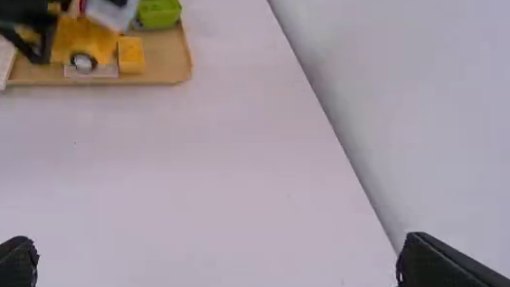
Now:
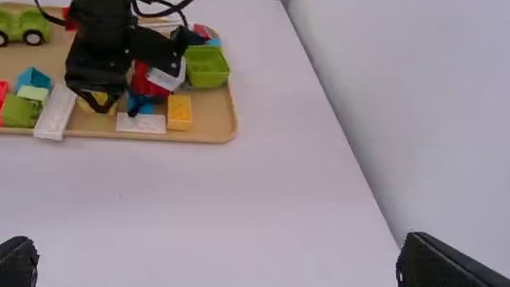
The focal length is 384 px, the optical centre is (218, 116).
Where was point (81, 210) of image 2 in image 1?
[33, 160]
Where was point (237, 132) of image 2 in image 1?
[194, 73]
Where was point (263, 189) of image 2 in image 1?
[221, 127]
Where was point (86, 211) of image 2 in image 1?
[38, 161]
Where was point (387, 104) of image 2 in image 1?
[342, 35]
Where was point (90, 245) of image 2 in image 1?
[45, 194]
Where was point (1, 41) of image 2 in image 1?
out of view
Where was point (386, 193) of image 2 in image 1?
[343, 123]
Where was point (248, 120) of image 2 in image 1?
[204, 59]
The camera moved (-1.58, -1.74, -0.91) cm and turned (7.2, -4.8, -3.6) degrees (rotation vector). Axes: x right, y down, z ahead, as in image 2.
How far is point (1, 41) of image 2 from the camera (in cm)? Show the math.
Match in image 1: out of view, so can't triangulate
Depth by eye ≈ 55.0 cm
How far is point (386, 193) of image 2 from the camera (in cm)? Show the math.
Match in image 1: (343, 123)
Lens distortion: small
With the camera's turn undone = (343, 123) rotated by (-7.2, 4.8, 3.6) degrees = (379, 182)
Shift in y = 182 − 193 = -11 px
Pixels from centre = 182 − 116 = 66 px
Depth = (focal length × move down − pixels from centre × move ahead) / shift = (384 × (-1.74) − 66 × (-0.91)) / (-11) = (-668.16 − (-60.06)) / (-11) = -608.1 / (-11) = 55.3 cm
